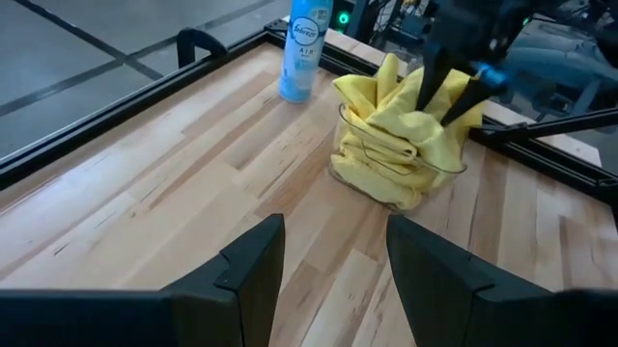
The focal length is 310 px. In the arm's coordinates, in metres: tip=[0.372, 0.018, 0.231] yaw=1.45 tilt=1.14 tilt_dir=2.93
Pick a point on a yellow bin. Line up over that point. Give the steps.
Yellow bin: at (401, 145)
Where the gripper would land: below the image
Offset right in the image: about 0.123 m
Offset up in the image: about 0.223 m
Image right, in the arm's axes = (cos(yaw), sin(yaw)) = (cos(1.45), sin(1.45)) = (0.121, 0.993)
Image up, in the arm's axes = (-sin(yaw), cos(yaw)) = (-0.993, 0.121)
Move = offset right * image right + offset up * image up = 0.123 * (0.121, 0.993) + 0.223 * (-0.993, 0.121) = (-0.207, 0.149) m
Target = tip + move = (0.372, 0.018) + (-0.207, 0.149) = (0.165, 0.167) m
Length of the move = sqrt((-0.207)^2 + 0.149^2) = 0.255 m
Lined up before the move (within 0.02 m)? 0.255 >= 0.02, so no
